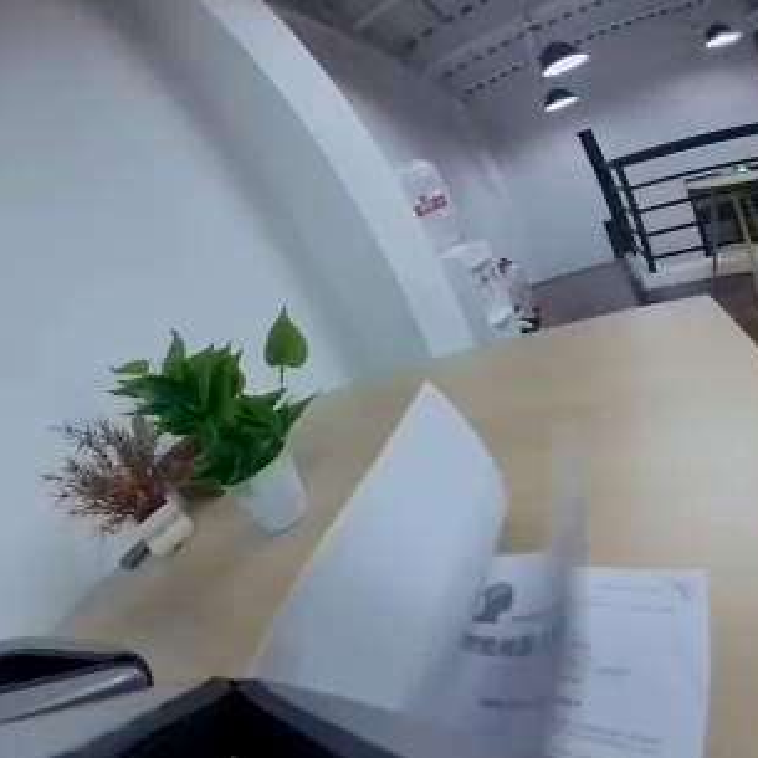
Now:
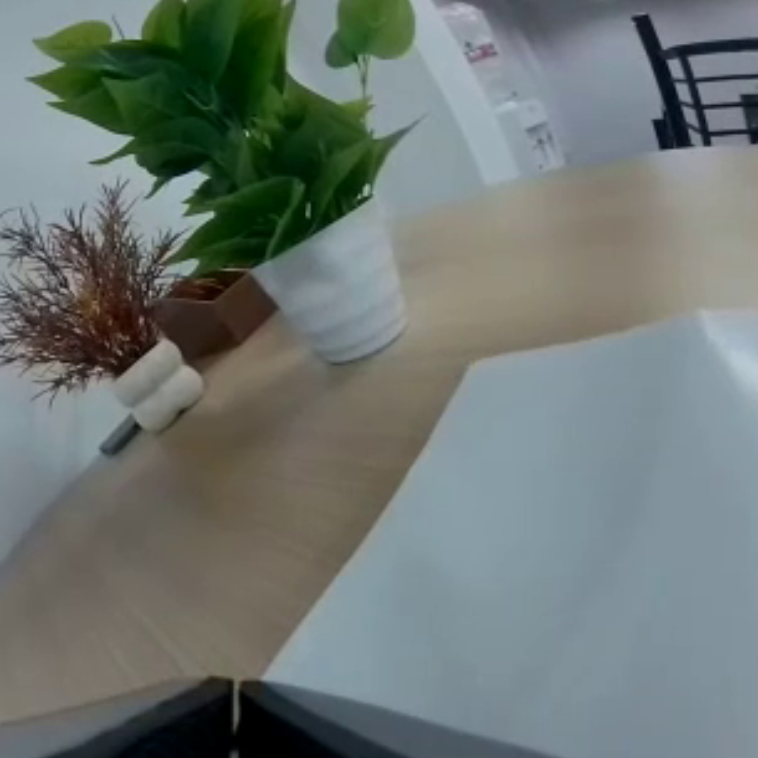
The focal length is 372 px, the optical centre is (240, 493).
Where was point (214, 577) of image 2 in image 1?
[195, 645]
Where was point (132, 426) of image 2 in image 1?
[144, 549]
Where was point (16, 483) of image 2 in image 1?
[57, 582]
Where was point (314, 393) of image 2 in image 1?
[254, 549]
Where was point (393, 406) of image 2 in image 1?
[285, 564]
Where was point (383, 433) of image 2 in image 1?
[277, 579]
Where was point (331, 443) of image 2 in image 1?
[255, 581]
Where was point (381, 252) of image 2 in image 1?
[288, 476]
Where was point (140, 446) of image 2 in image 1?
[149, 565]
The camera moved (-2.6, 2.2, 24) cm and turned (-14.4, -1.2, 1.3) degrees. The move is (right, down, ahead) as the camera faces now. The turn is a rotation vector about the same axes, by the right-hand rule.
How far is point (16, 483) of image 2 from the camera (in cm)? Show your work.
Same point in image 1: (57, 582)
Lens distortion: too large to triangulate
Depth by eye ≈ 50.5 cm
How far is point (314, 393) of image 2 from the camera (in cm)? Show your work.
Same point in image 1: (254, 549)
Lens distortion: small
Without the rotation = (254, 549) rotated by (14.4, 1.2, -1.3) degrees = (262, 455)
Parallax in y = 455 − 393 = 62 px
Pixels from centre = 455 − 493 = -38 px
Depth = (focal length × move down − pixels from centre × move ahead) ÷ parallax = (372 × 2.2 − (-38) × 24) ÷ 62 = (818.4 − (-912)) ÷ 62 = 1730.4 ÷ 62 = 27.9 cm
